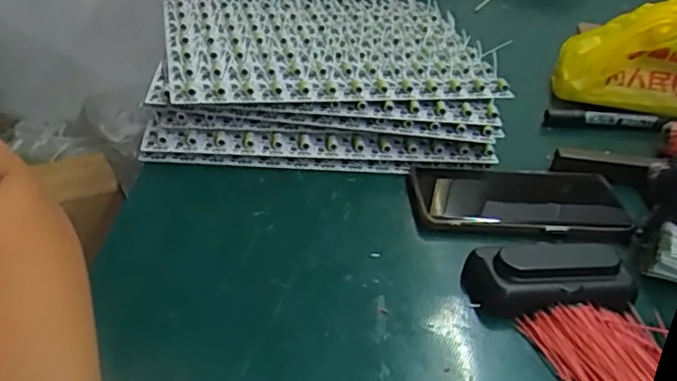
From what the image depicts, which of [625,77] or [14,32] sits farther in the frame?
[14,32]

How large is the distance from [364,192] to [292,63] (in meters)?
0.142

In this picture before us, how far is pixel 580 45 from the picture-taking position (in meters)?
0.647

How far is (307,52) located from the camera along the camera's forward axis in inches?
22.72

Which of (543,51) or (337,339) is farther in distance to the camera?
(543,51)

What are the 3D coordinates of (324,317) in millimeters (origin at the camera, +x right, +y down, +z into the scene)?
(-8, 77, 382)

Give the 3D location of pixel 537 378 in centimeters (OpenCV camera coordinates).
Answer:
(11.3, 10.7, 35.7)

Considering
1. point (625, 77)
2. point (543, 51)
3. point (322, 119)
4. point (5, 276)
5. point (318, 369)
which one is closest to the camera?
point (5, 276)

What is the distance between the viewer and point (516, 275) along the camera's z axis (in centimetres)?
39.5

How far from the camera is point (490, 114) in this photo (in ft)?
1.744

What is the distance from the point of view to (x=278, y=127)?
518 mm

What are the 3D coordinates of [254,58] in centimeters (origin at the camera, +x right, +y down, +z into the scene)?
(-7.5, -11.7, 55.8)

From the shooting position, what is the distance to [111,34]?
148.8 cm

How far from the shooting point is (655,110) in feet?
2.077

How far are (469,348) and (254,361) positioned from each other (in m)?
0.125

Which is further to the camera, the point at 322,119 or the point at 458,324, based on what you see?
the point at 322,119

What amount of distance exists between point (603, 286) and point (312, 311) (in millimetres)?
185

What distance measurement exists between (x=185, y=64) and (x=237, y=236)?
0.178 m

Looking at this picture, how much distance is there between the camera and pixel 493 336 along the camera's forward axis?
0.383 m

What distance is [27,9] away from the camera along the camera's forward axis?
1487 millimetres

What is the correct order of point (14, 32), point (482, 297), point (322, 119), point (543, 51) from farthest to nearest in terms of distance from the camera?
point (14, 32), point (543, 51), point (322, 119), point (482, 297)

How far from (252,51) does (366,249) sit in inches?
9.25

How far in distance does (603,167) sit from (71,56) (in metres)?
1.352
